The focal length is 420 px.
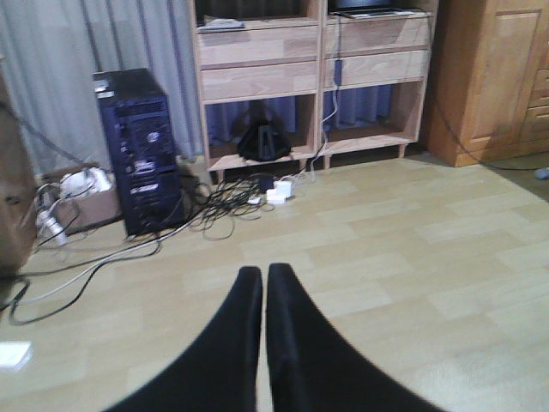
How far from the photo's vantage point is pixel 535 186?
204.7 cm

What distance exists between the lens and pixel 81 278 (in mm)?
1559

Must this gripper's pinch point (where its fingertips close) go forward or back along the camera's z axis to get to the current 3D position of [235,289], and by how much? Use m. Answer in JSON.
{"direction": "back", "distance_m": 0.020}

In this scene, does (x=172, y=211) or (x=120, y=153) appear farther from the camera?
(x=172, y=211)

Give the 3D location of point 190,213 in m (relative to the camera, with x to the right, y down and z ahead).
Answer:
(-0.341, 0.114, 1.915)

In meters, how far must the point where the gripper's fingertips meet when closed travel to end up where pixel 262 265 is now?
1.488

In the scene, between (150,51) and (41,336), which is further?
(150,51)

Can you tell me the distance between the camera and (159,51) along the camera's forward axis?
2146 mm

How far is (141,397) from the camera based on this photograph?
0.198 ft

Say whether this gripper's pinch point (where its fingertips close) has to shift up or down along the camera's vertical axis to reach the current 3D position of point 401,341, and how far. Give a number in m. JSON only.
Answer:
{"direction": "down", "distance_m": 0.418}

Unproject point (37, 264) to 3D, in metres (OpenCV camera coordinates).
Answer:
(-0.874, 0.293, 1.638)

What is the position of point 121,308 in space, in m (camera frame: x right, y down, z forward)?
(-0.477, 0.398, 1.412)

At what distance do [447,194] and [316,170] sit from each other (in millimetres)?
658

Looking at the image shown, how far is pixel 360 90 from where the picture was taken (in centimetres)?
251.0

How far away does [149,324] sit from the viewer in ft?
4.408

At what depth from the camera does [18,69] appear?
2.008 m

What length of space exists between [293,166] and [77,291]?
1.244m

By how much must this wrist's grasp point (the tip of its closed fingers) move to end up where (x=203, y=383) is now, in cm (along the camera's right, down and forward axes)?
(-1.0, 0.0, -5.5)

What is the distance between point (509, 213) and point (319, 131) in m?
0.922

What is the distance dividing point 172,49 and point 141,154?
30.61 inches

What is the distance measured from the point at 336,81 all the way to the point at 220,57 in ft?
1.857

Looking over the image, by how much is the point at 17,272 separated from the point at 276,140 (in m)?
1.256

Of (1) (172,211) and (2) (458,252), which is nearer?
(2) (458,252)

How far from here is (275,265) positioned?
0.116 metres

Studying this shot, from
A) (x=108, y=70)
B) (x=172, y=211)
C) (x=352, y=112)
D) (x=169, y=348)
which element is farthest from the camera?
(x=352, y=112)

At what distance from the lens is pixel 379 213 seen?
74.20 inches

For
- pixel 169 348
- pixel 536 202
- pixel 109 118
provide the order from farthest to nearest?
pixel 536 202 → pixel 109 118 → pixel 169 348
